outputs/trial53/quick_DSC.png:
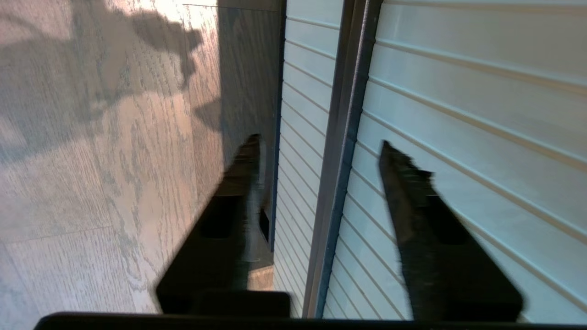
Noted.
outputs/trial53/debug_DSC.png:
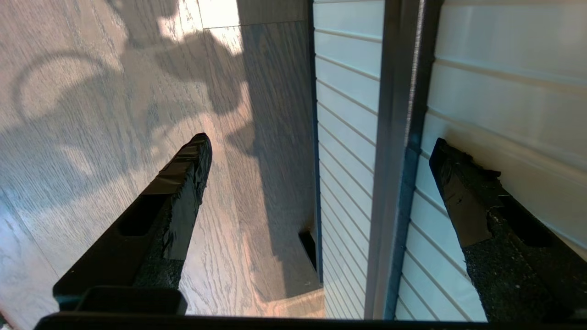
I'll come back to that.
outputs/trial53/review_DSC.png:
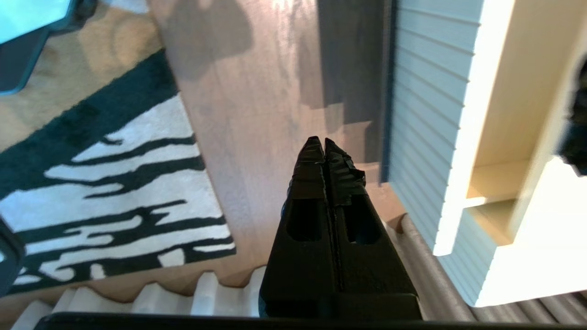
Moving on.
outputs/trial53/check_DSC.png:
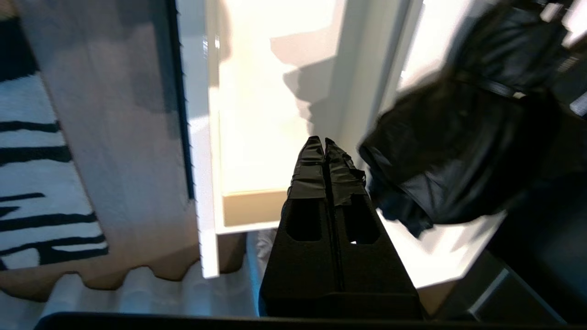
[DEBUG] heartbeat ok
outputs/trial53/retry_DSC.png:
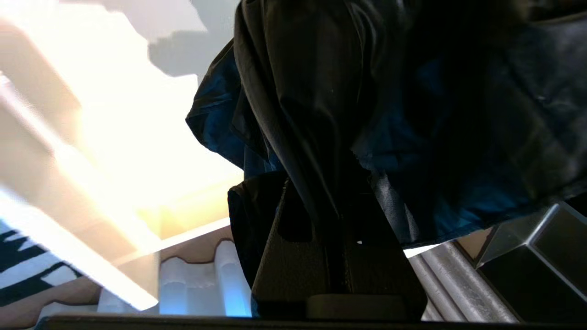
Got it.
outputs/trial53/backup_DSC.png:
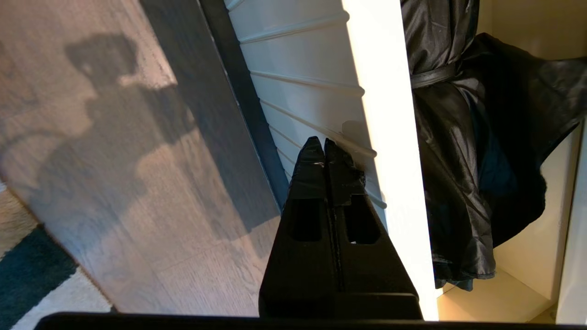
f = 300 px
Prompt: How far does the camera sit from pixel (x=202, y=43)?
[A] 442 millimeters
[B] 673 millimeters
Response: [A] 442 millimeters

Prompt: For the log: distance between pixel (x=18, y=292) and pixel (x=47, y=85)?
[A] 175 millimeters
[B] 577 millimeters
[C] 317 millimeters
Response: [C] 317 millimeters

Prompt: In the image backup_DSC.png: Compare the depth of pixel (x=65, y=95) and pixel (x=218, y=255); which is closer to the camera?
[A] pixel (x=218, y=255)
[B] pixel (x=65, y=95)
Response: [B] pixel (x=65, y=95)

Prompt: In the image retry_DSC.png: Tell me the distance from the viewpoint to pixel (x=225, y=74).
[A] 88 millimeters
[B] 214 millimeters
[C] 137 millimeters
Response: [C] 137 millimeters

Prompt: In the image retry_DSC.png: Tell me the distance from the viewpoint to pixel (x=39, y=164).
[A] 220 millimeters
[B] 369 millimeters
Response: [A] 220 millimeters

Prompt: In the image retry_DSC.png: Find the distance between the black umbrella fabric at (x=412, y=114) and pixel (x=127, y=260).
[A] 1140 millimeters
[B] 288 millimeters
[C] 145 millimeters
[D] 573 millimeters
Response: [B] 288 millimeters

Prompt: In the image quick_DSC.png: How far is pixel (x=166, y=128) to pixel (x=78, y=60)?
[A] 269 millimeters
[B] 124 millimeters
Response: [B] 124 millimeters

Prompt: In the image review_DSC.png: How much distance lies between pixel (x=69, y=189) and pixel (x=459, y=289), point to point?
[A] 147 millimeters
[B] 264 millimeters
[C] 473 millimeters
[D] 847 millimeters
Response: [D] 847 millimeters

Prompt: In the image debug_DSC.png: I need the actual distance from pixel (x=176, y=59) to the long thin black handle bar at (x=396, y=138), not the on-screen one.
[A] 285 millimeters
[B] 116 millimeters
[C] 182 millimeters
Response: [A] 285 millimeters

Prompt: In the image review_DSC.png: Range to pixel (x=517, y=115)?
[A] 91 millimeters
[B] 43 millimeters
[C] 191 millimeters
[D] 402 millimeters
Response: [D] 402 millimeters

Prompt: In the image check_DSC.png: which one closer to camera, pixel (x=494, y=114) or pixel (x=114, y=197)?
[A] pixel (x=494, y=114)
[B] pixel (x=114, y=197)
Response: [A] pixel (x=494, y=114)

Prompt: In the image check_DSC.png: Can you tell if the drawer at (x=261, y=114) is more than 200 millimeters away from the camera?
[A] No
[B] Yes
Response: [B] Yes

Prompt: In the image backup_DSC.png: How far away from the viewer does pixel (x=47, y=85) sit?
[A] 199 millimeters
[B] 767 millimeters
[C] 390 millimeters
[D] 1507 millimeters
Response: [C] 390 millimeters

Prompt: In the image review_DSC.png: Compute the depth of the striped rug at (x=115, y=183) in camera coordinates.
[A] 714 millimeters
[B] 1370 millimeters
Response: [A] 714 millimeters

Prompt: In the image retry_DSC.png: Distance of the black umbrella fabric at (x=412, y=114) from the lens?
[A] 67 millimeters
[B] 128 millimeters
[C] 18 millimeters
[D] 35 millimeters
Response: [B] 128 millimeters

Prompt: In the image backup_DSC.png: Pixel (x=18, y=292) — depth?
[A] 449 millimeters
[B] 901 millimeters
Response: [A] 449 millimeters

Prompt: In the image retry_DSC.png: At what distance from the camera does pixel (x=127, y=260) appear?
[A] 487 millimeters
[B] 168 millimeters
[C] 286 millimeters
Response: [C] 286 millimeters

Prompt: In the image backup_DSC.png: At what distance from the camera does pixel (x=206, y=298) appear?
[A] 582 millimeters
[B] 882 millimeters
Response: [A] 582 millimeters

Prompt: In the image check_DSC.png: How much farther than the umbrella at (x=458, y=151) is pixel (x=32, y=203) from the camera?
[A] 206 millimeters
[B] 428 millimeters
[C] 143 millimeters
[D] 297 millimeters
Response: [B] 428 millimeters

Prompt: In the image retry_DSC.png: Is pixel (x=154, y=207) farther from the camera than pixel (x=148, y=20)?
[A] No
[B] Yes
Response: [B] Yes

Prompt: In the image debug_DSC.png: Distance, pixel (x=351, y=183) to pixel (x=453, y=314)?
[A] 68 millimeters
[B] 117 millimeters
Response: [B] 117 millimeters

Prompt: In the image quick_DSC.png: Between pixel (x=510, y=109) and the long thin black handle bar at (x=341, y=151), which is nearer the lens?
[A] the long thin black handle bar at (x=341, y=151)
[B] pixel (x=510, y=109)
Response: [B] pixel (x=510, y=109)

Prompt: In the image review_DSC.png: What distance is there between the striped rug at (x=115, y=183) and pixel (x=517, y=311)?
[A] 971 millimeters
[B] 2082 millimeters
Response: [A] 971 millimeters

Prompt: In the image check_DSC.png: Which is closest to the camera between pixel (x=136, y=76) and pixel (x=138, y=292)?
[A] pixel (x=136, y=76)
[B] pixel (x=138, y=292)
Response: [A] pixel (x=136, y=76)

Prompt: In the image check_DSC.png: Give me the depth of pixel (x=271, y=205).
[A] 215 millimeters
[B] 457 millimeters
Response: [B] 457 millimeters

